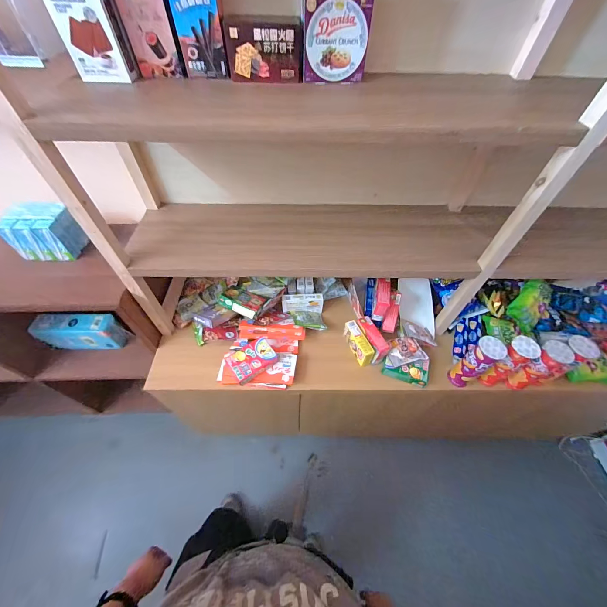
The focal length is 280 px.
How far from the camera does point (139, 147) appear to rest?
2.485 feet

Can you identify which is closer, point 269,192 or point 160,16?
point 160,16

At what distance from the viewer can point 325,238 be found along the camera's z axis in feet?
3.354

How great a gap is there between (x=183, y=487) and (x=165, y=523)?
0.517 feet

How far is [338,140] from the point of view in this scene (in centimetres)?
80.5

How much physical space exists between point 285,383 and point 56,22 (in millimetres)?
924

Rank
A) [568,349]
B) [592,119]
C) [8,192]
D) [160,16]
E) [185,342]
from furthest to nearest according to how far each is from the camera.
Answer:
[8,192], [185,342], [568,349], [160,16], [592,119]

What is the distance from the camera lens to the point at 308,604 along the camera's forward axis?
29.2 centimetres

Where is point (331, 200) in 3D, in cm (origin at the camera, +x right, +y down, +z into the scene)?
(9.7, -35.3, 95.1)

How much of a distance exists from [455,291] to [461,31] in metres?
0.659

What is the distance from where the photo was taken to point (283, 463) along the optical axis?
1.373 meters

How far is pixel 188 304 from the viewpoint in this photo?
3.366 ft

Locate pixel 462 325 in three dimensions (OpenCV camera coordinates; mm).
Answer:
(557, 75, 968)

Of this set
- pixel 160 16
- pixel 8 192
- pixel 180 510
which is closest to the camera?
pixel 160 16

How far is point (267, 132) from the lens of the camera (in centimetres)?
77.2

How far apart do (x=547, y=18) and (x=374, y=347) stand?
2.733 ft

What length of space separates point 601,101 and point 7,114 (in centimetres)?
95.4

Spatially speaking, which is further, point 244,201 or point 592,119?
point 244,201

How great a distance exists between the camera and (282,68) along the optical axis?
1.867 feet

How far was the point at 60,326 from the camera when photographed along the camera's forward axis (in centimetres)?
112.4

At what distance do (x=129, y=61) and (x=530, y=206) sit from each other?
893mm

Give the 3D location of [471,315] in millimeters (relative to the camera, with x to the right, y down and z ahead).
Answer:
(589, 44, 973)
